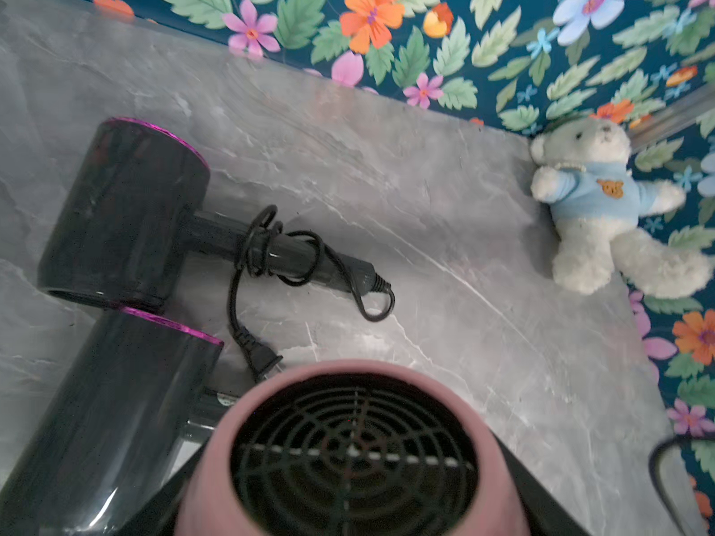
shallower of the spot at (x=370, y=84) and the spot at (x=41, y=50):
spot at (x=41, y=50)
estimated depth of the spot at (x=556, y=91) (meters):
0.471
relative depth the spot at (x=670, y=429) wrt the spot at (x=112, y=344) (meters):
0.352
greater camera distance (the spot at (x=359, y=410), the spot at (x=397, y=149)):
spot at (x=397, y=149)
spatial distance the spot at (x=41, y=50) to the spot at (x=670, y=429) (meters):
0.958
